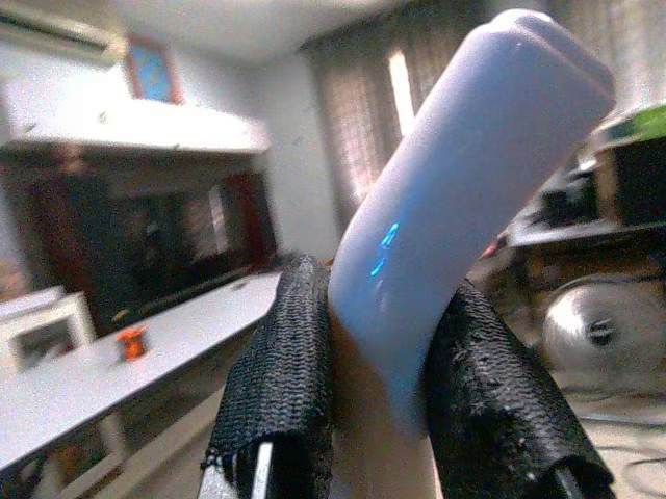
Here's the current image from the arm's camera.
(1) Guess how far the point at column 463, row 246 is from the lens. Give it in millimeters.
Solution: 68 mm
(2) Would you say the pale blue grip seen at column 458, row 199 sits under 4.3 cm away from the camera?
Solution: No
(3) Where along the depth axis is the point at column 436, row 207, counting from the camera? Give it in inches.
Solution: 2.6 in
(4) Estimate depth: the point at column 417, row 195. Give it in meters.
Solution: 0.067 m
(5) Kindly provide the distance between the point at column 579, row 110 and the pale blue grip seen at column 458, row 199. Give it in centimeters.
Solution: 2.3 cm
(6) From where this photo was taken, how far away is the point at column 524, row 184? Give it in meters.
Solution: 0.068 m
